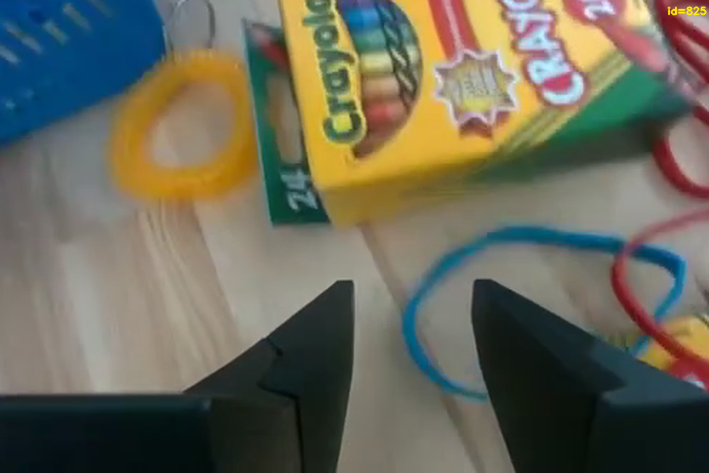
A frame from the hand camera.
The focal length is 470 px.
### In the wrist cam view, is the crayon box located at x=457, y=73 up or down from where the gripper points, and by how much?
Up: 0.050 meters

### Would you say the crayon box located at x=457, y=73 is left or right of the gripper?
Right

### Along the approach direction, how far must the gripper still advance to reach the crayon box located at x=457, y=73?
Roughly 0.030 meters

